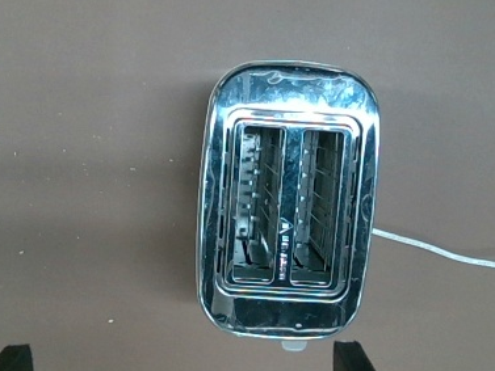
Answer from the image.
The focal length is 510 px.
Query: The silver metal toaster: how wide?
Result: around 15.3 cm
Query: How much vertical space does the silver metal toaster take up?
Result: around 18.1 cm
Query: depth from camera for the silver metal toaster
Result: around 44.1 cm
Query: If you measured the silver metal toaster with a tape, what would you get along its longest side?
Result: around 24.6 cm
